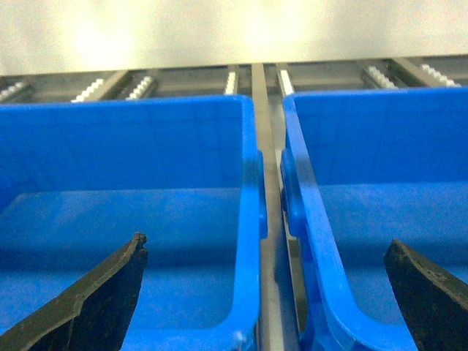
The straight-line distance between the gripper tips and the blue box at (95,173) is 445mm.
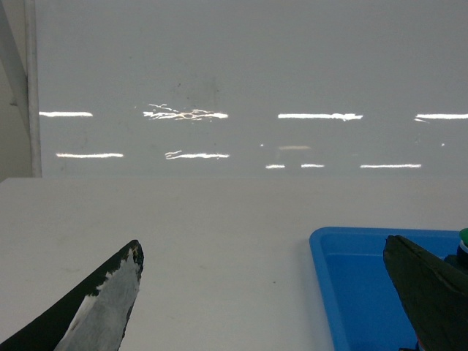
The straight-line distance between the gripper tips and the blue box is 285mm.
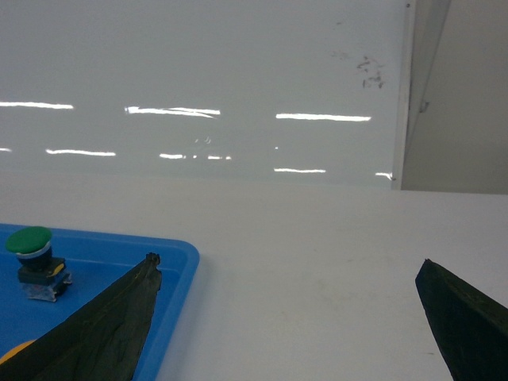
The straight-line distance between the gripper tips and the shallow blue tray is 355mm.
